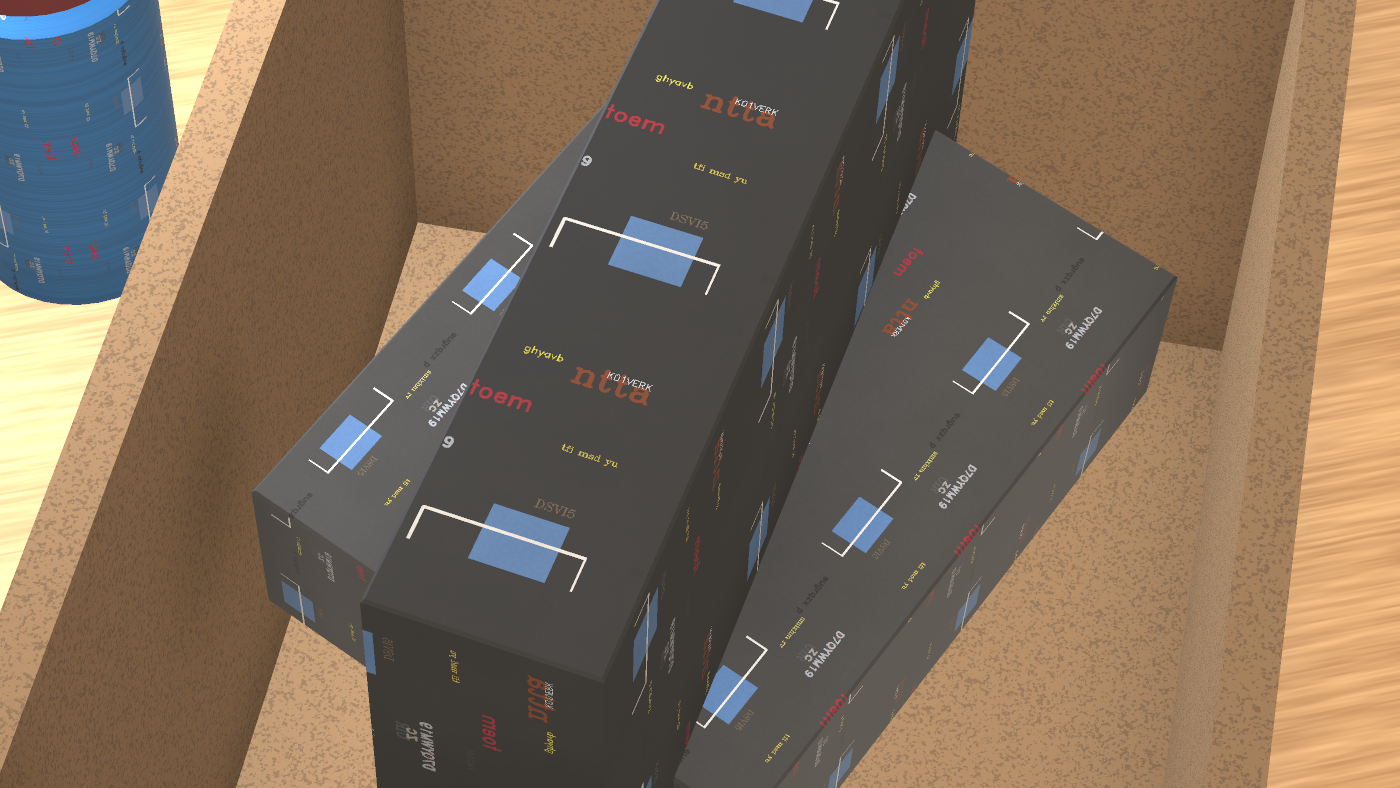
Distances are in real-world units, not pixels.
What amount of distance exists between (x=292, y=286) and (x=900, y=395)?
191 millimetres

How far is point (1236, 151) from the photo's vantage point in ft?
3.683

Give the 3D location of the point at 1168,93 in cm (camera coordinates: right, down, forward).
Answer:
(14.3, -9.2, 110.9)

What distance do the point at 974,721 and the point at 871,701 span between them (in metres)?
0.152

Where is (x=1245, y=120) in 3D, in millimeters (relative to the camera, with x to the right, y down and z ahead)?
(167, -84, 1111)

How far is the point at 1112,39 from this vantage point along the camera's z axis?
109.5 cm

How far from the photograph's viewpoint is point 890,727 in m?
1.104

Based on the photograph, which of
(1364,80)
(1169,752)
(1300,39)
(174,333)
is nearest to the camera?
(174,333)

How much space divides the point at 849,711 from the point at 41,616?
0.699 ft

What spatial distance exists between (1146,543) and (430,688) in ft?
1.285

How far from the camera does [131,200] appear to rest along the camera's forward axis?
1170mm

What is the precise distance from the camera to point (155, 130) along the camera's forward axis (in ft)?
3.807

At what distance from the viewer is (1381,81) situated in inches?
50.32

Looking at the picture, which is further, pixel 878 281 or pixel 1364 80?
pixel 1364 80

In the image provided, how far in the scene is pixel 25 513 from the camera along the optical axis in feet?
3.779

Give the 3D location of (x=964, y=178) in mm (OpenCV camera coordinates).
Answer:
(74, -60, 1010)

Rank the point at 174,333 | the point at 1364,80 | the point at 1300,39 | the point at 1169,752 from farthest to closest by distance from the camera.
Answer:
the point at 1364,80 > the point at 1169,752 > the point at 1300,39 > the point at 174,333

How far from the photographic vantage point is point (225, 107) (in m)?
0.963

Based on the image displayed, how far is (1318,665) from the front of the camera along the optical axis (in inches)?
44.27

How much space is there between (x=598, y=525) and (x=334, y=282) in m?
0.323

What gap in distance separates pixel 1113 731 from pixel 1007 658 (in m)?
0.041

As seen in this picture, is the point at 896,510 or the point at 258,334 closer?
the point at 896,510

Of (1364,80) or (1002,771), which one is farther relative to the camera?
(1364,80)
